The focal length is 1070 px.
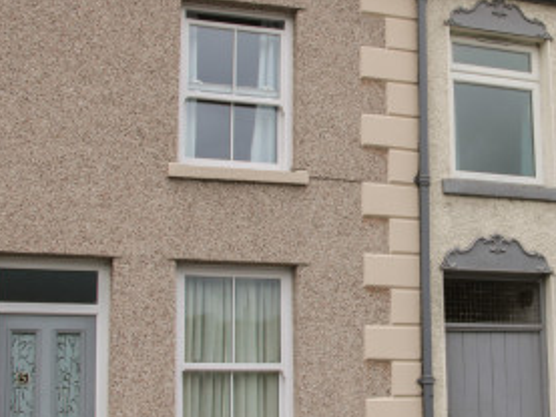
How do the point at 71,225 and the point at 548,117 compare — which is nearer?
the point at 71,225

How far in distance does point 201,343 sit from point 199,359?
5.9 inches

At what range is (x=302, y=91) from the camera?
1060 cm

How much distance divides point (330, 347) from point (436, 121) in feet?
8.75

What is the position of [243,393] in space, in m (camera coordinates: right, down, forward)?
(-0.32, 1.74, 10.11)

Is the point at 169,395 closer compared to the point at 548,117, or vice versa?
the point at 169,395

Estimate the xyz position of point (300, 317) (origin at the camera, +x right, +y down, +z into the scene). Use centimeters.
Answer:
(21, 103, 1013)

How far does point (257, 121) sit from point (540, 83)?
3316mm

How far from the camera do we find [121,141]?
1002cm

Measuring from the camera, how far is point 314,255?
10.3 m

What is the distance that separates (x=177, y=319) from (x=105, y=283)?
2.37 feet

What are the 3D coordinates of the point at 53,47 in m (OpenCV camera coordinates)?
(-2.03, -1.47, 10.06)

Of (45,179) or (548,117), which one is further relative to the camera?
(548,117)

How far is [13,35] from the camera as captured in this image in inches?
393

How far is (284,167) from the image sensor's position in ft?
34.4

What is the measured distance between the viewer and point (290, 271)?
10.3 meters

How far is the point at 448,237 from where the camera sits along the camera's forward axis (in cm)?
1076

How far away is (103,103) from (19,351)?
2.35 metres

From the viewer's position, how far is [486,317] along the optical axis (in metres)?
11.0

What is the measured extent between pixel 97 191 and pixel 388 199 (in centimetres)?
279

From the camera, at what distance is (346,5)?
1095cm
